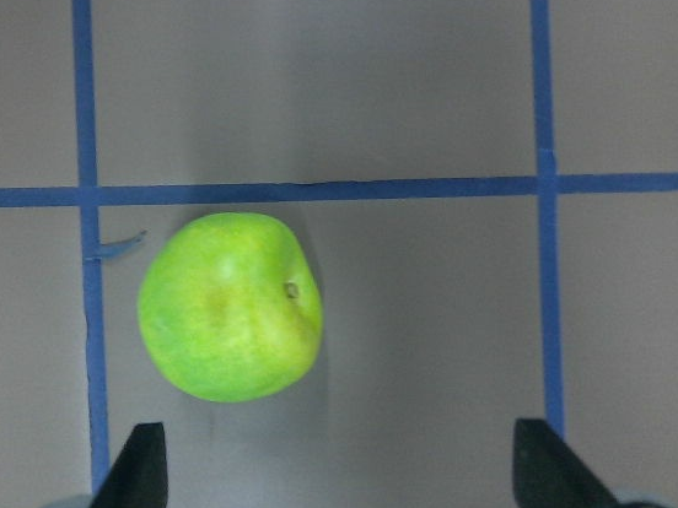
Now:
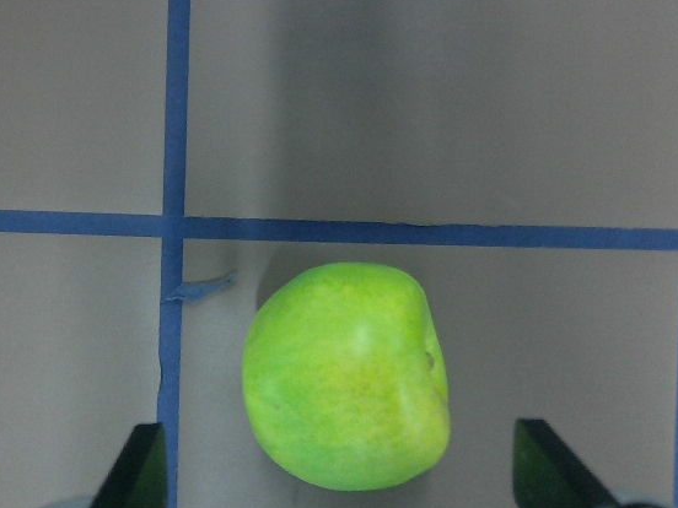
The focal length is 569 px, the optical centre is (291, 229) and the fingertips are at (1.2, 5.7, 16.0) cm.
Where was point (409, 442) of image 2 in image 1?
[265, 350]
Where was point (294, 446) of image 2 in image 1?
[175, 361]
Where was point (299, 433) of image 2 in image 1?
[176, 349]
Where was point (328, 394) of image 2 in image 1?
[195, 313]
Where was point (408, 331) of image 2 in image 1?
[262, 260]
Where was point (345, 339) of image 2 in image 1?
[208, 267]
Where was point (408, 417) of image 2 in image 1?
[262, 329]
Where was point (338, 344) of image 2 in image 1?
[202, 271]
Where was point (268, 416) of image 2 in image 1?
[154, 339]
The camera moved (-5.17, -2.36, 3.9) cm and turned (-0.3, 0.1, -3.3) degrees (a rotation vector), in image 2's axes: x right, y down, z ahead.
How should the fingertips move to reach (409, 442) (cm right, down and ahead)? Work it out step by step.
In image 1: (265, 350)
Lens distortion: small
Corrected for the turn = (265, 350) rotated by (0.3, -0.1, 3.3) degrees = (257, 345)
Disparity in x = 257 − 409 = -152 px
Pixels from centre = 257 − 291 = -34 px
Depth = (focal length × move right − pixels from centre × move ahead) ÷ disparity = (569 × (-5.17) − (-34) × 3.9) ÷ (-152) = (-2941.73 − (-132.6)) ÷ (-152) = -2809.13 ÷ (-152) = 18.5 cm
Right of the camera = (x − centre x) × depth ÷ focal length = (409 − 291) × 18.5 ÷ 569 = 3.8 cm
Down from the camera = (y − centre y) × depth ÷ focal length = (442 − 229) × 18.5 ÷ 569 = 6.9 cm
Offset = (right, down, depth) − fingertips = (3.8, 6.9, 18.5) − (1.2, 5.7, 16.0) = (2.6, 1.2, 2.5) cm
Is that point where the fingertips would close? no
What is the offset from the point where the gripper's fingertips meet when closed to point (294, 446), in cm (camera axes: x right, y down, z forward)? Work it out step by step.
In image 1: (175, 361)
Lens distortion: small
Corrected for the turn = (175, 361) rotated by (0.3, -0.1, 3.3) degrees = (167, 351)
Disparity in x = 167 − 294 = -127 px
Pixels from centre = 167 − 291 = -124 px
Depth = (focal length × move right − pixels from centre × move ahead) ÷ disparity = (569 × (-5.17) − (-124) × 3.9) ÷ (-127) = (-2941.73 − (-483.6)) ÷ (-127) = -2458.13 ÷ (-127) = 19.4 cm
Right of the camera = (x − centre x) × depth ÷ focal length = (294 − 291) × 19.4 ÷ 569 = 0.1 cm
Down from the camera = (y − centre y) × depth ÷ focal length = (446 − 229) × 19.4 ÷ 569 = 7.4 cm
Offset = (right, down, depth) − fingertips = (0.1, 7.4, 19.4) − (1.2, 5.7, 16.0) = (-1.1, 1.7, 3.4) cm
Is that point where the fingertips would close? no
